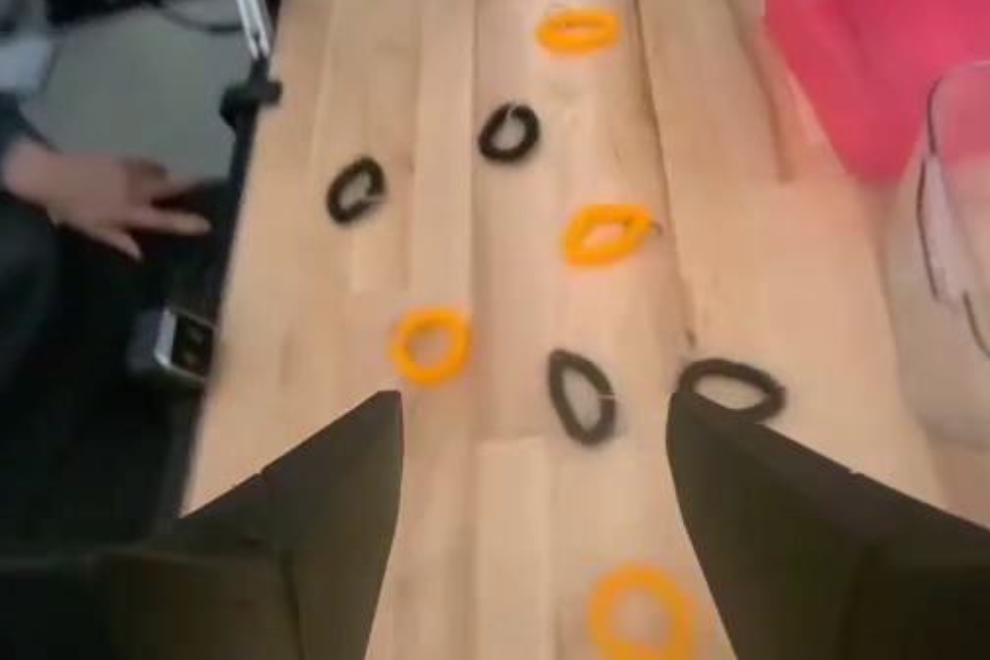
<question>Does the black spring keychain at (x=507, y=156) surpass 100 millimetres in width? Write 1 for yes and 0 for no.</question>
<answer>0</answer>
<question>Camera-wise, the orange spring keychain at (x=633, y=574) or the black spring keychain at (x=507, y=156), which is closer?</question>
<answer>orange spring keychain</answer>
